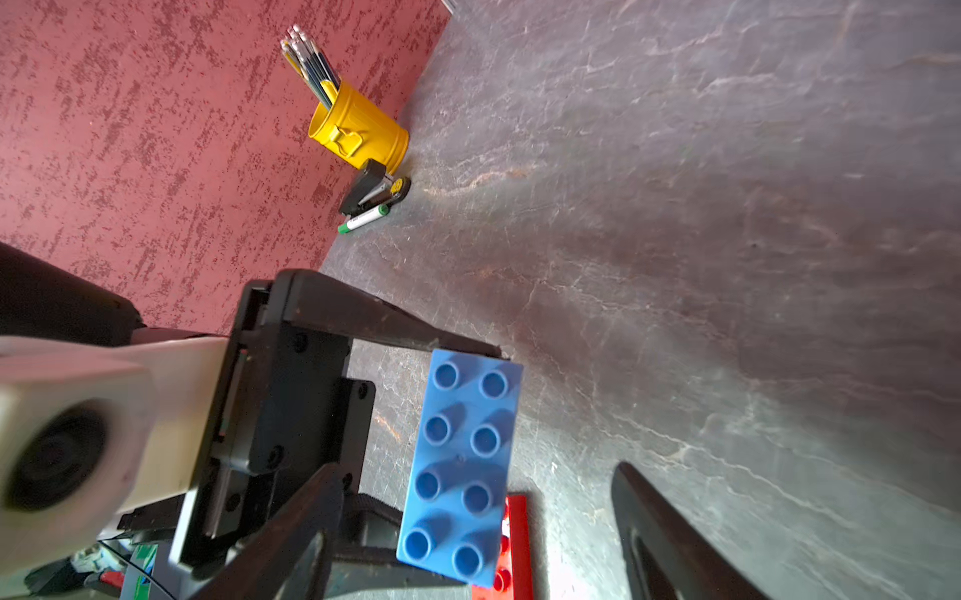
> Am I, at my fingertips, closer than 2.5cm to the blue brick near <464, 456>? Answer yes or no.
yes
